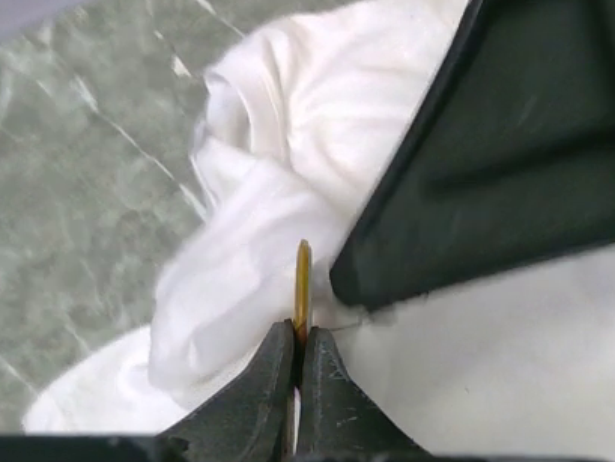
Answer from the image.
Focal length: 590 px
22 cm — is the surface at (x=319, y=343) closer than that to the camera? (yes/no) Yes.
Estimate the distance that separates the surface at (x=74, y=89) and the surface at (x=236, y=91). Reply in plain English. The direct distance between the surface at (x=74, y=89) and the surface at (x=236, y=91) works out to 11.6 cm.
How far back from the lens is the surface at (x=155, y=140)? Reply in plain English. The photo places the surface at (x=155, y=140) at a depth of 35.4 cm.
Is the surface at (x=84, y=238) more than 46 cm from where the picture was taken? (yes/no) No.
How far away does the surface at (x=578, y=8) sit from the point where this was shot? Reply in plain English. Seen from the camera, the surface at (x=578, y=8) lies at a depth of 11.8 cm.
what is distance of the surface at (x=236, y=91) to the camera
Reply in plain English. The distance from the camera to the surface at (x=236, y=91) is 33.1 cm.
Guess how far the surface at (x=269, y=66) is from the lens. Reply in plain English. The camera is separated from the surface at (x=269, y=66) by 35.4 cm.
